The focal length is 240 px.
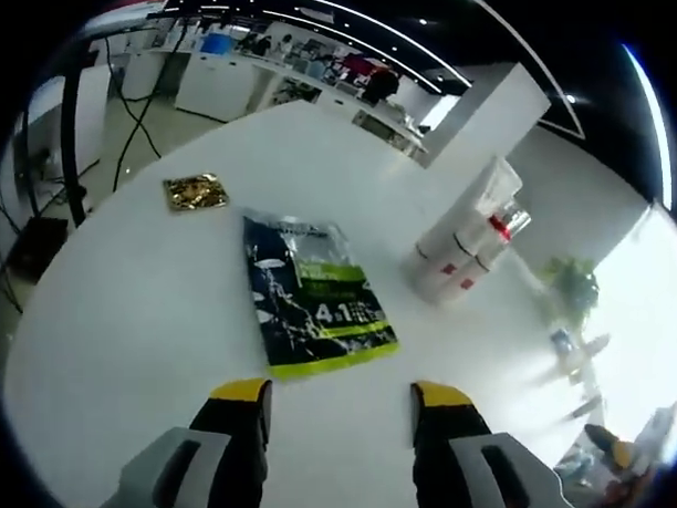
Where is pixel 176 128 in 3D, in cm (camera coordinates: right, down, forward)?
(-151.8, -122.8, 158.6)

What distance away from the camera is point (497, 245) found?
0.225 m

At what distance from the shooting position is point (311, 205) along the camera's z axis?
0.286m

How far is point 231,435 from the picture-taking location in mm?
57

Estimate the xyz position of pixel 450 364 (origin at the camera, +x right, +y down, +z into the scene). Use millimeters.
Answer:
(126, 121, 218)

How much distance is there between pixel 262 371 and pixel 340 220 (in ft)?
0.679

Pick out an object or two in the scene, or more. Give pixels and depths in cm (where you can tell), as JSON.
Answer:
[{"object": "red cap", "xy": [499, 221], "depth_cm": 23.5}, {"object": "gold foil packet", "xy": [195, 190], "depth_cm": 20.4}, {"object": "white table", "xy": [123, 320]}]

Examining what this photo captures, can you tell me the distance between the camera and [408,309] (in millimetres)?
244

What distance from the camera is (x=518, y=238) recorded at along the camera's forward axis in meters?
2.265

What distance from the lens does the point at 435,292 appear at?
269 millimetres

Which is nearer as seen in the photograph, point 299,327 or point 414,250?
point 299,327

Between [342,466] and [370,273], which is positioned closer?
[342,466]

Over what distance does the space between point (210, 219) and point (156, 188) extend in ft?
0.260

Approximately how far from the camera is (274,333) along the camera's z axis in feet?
0.494

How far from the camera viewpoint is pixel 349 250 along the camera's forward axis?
0.260 meters

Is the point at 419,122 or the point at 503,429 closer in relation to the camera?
the point at 503,429

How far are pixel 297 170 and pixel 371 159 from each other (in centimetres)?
31.4

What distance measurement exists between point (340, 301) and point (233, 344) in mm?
99
